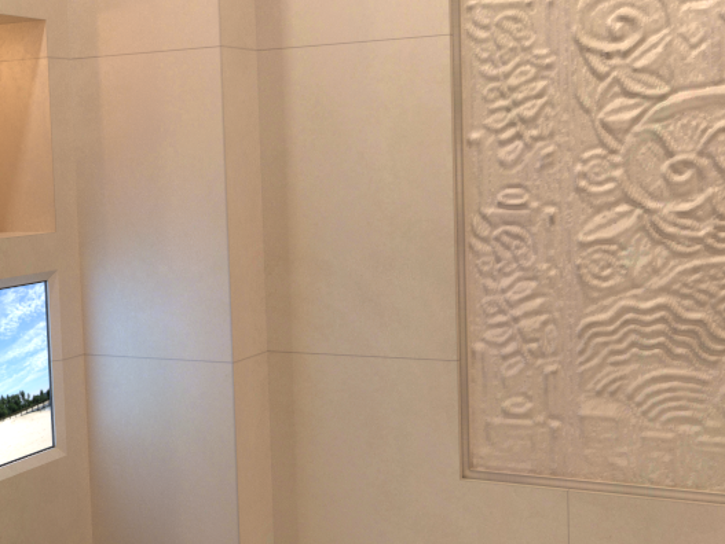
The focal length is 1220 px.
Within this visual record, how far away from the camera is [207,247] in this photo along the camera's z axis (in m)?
2.47

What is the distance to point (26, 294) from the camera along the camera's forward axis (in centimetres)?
247

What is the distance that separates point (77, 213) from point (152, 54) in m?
0.39

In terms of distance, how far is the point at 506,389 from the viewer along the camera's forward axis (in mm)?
2440

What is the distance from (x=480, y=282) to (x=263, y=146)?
54cm

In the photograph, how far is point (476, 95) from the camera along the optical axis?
2401 mm

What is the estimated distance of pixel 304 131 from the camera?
2.52 meters

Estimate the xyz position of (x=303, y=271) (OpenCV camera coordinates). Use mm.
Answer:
(-124, -2, 2558)

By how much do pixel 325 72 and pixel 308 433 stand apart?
2.49ft

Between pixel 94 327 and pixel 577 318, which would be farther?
pixel 94 327

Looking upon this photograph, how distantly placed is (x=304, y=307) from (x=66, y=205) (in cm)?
55

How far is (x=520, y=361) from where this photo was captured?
2.42 metres

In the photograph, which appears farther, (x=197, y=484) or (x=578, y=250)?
(x=197, y=484)

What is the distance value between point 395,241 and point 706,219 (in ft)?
1.93

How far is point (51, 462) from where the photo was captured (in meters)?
2.52

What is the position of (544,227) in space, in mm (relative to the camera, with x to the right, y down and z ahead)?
(345, -86, 2378)

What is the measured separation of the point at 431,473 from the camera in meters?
2.49

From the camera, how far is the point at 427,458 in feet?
8.17

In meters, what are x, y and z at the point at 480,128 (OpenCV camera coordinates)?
(0.23, -0.28, 2.41)

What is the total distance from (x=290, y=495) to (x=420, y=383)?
0.40m

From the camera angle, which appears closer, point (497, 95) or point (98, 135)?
point (497, 95)
